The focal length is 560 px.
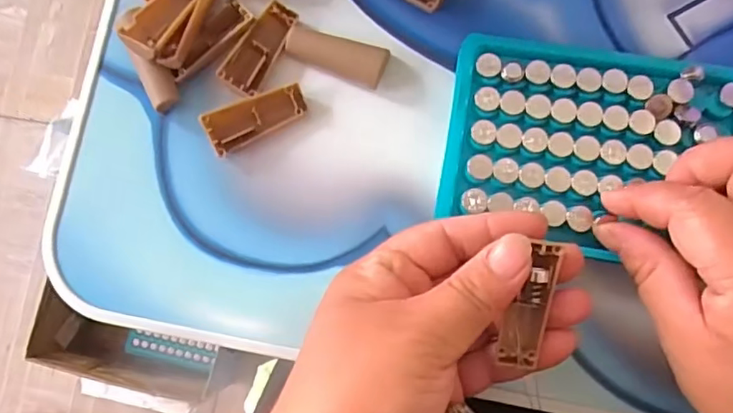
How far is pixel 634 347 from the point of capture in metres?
0.247

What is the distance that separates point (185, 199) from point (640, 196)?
20.3 centimetres

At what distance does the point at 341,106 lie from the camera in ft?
0.920

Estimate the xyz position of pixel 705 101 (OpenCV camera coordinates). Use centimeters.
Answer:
(15.4, -4.8, 25.7)

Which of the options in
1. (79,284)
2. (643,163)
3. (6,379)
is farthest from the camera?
(6,379)

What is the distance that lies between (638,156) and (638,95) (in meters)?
0.028

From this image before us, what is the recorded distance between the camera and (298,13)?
28.5 cm

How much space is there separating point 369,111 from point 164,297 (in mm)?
134

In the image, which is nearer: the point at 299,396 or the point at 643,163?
the point at 299,396

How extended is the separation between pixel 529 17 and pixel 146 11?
0.620 ft

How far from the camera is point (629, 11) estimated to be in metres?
0.283

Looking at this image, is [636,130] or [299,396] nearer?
[299,396]

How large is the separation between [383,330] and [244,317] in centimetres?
10.0

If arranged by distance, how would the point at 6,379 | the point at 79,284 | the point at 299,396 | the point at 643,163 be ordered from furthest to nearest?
1. the point at 6,379
2. the point at 79,284
3. the point at 643,163
4. the point at 299,396

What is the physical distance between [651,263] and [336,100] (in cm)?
15.9

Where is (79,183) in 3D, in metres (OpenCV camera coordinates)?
(-0.143, -0.012, 0.281)

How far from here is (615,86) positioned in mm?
255

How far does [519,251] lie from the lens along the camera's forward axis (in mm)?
205

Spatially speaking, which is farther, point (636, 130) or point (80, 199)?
point (80, 199)

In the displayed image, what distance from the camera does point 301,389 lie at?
0.194 meters

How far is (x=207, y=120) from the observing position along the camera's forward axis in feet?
0.882

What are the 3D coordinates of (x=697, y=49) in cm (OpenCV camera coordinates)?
(16.3, -7.7, 27.8)

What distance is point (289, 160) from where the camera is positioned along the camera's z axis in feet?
0.908
